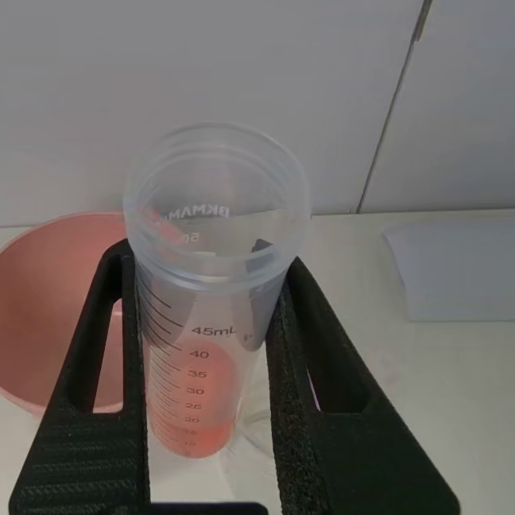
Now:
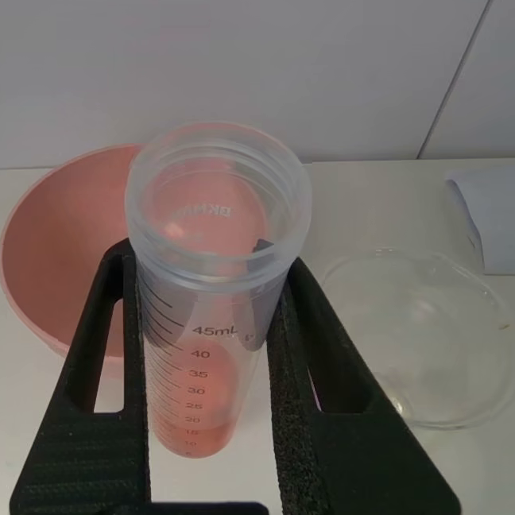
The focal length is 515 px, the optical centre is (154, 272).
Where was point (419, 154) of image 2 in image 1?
[357, 209]
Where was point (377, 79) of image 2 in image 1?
[312, 148]
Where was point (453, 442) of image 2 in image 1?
hidden
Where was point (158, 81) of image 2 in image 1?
[116, 152]
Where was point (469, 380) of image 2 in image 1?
hidden
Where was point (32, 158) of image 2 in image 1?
[5, 219]
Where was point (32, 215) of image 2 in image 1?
out of view
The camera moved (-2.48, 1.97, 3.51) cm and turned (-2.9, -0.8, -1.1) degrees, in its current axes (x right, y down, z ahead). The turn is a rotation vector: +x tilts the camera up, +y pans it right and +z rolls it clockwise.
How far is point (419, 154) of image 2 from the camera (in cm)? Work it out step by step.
Match in image 1: (357, 209)
Lens distortion: small
Without the rotation = (357, 209) rotated by (2.9, 0.8, 1.1) degrees = (368, 186)
Parallax in x = 368 − 419 = -51 px
Pixels from centre = 368 − 154 = 214 px
Depth = (focal length × move right − pixels from centre × move ahead) ÷ parallax = (515 × (-2.48) − 214 × 3.51) ÷ (-51) = (-1277.2 − 751.14) ÷ (-51) = -2028.34 ÷ (-51) = 39.8 cm
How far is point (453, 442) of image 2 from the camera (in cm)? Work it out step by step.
Match in image 1: hidden, so can't triangulate
Depth by eye ≈ 27.4 cm
